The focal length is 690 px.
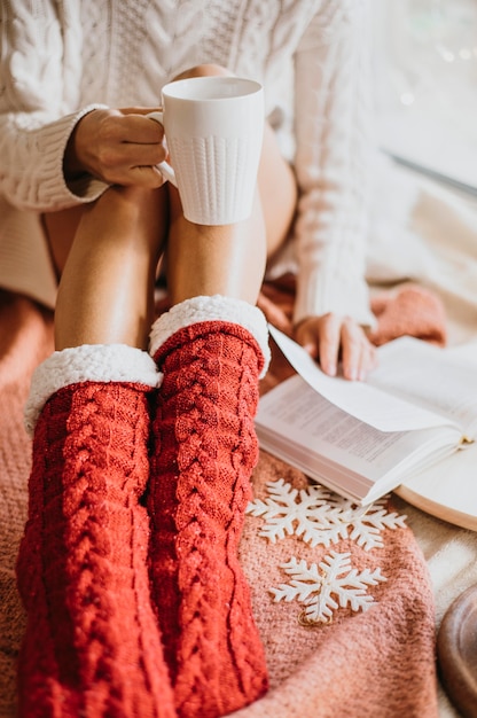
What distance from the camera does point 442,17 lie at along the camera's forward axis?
1.46 metres

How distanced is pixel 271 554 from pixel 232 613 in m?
0.16

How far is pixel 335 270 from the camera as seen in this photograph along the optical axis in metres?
1.00

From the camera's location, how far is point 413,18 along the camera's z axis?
150cm

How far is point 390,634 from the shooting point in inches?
23.9

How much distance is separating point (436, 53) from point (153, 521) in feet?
4.26

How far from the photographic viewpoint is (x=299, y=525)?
0.74 m

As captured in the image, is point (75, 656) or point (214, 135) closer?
point (75, 656)

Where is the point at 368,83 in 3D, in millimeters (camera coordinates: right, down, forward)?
(191, -404, 1010)

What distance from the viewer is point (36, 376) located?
25.8 inches

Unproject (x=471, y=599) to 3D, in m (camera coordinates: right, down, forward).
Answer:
(0.21, 0.22, 0.63)

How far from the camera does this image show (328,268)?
3.25 feet

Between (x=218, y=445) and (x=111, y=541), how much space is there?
133 millimetres

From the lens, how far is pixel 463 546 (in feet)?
2.38

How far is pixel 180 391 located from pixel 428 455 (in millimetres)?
313

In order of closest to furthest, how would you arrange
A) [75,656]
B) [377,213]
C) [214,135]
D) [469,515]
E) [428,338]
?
[75,656], [214,135], [469,515], [428,338], [377,213]

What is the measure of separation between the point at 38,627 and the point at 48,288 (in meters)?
0.59

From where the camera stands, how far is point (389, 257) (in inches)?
48.7

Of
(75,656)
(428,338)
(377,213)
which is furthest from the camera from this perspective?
(377,213)

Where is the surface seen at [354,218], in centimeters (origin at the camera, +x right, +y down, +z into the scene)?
(17, -21, 103)

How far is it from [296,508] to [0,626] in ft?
1.05

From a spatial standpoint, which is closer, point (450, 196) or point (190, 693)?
point (190, 693)

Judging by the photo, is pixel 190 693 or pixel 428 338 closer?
pixel 190 693
